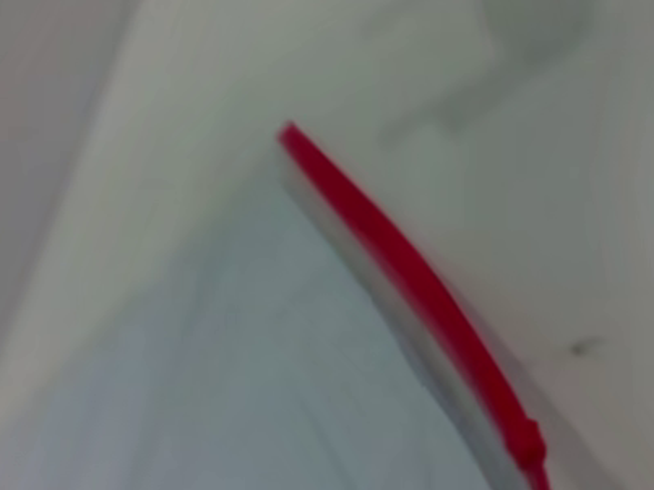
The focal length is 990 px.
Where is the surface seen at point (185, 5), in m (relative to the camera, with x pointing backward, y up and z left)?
(-0.558, 0.135, 0.080)

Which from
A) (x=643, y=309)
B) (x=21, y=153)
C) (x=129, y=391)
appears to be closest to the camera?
(x=643, y=309)

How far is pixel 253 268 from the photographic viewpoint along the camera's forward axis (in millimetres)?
372

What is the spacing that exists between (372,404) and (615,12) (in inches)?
5.80

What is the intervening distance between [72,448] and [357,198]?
0.15 meters

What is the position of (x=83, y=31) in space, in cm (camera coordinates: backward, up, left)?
(-58.3, 12.7, 14.4)

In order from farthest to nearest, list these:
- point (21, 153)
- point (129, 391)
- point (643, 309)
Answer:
point (21, 153) → point (129, 391) → point (643, 309)

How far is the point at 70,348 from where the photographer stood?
0.43 meters

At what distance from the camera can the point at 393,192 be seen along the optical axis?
0.34m

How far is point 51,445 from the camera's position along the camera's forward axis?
0.40 m

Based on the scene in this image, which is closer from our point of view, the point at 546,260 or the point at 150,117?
the point at 546,260

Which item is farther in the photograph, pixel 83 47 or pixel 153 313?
pixel 83 47

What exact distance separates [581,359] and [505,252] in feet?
0.15

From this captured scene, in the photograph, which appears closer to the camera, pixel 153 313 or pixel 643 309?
pixel 643 309

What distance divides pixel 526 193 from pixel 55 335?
0.24 meters

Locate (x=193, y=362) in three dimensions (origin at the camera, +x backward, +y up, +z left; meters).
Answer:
(-0.364, -0.044, 0.049)

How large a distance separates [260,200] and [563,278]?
0.496 ft

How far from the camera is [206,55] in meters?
0.50

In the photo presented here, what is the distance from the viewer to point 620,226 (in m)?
0.28

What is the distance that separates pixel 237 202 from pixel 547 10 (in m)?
0.14

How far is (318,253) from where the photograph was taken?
1.156ft

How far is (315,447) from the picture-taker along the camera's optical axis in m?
0.30

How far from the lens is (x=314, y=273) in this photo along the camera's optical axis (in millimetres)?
349
